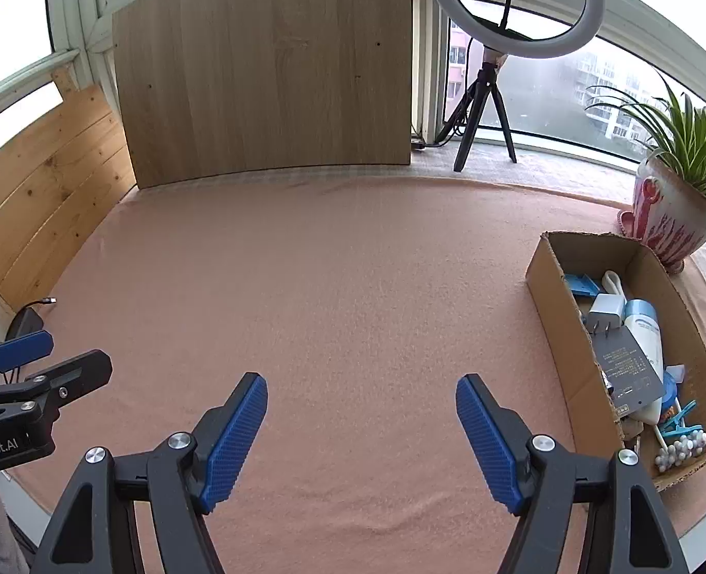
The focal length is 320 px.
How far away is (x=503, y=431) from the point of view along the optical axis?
7.3 centimetres

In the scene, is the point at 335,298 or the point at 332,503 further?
the point at 335,298

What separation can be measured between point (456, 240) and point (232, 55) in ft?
1.497

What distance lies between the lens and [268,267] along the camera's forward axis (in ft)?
1.140

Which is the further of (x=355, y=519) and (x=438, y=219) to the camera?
(x=438, y=219)

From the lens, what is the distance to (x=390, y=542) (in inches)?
6.45

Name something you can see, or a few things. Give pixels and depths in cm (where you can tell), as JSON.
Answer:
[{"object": "tripod", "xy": [484, 84], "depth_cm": 40.5}, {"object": "cardboard box", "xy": [554, 307], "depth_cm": 24.5}, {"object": "white charger plug", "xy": [606, 310], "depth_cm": 22.8}, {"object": "dark card", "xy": [625, 364], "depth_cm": 18.2}, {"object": "wooden board", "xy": [266, 71], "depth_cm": 40.9}, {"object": "potted plant", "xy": [667, 225]}]

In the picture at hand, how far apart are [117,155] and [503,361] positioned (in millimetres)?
780

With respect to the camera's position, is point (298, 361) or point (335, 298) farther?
point (335, 298)

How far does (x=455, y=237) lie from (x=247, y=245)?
0.254m

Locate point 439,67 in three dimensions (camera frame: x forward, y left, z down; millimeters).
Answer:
(457, -153, -397)

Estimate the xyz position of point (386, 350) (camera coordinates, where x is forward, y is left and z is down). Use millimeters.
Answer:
(270, -29, 55)

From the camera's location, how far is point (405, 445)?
213mm

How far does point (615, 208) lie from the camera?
0.414 meters

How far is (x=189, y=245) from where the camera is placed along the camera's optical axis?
0.390 meters

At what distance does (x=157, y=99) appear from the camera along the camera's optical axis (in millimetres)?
428

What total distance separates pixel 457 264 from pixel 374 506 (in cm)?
25.5

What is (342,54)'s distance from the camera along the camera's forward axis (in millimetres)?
391
